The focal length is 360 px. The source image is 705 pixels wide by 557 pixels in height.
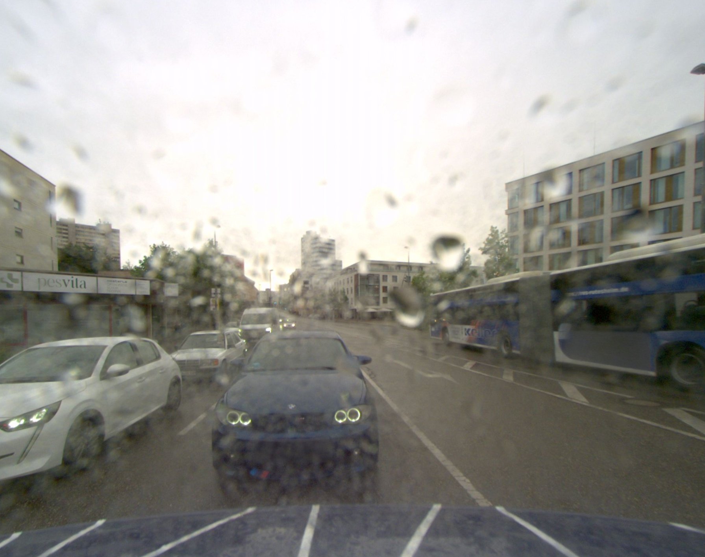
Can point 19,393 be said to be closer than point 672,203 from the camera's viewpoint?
Yes

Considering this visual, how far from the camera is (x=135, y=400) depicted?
15.2 feet

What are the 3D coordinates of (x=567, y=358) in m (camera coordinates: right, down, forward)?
(5.77, 2.23, 10.18)

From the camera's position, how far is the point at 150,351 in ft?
18.8

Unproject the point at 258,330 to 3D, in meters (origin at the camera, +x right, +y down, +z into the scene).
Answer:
(-5.44, 2.96, 19.65)

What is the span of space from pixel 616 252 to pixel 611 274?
4326 cm

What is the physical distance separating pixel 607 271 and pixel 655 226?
42873mm

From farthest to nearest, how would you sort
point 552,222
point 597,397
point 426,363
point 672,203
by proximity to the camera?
point 552,222
point 672,203
point 426,363
point 597,397

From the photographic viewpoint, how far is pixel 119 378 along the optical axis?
4274mm

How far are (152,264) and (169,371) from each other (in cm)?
3994

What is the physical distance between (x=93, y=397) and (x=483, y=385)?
317 inches

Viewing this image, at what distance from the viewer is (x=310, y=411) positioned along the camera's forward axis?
3.28 m

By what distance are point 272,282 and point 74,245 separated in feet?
107

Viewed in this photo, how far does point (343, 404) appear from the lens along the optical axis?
3595 mm

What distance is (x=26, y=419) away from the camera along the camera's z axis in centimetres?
304

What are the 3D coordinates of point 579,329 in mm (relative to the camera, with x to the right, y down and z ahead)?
(5727, 1362, 9737)

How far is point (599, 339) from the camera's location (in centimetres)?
921

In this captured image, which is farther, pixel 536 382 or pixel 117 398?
pixel 536 382

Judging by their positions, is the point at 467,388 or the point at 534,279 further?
the point at 534,279

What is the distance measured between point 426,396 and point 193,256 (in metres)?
42.7

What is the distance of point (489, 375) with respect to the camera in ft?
33.3

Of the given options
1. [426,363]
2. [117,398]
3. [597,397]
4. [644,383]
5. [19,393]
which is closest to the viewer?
[19,393]

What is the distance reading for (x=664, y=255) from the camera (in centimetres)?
801
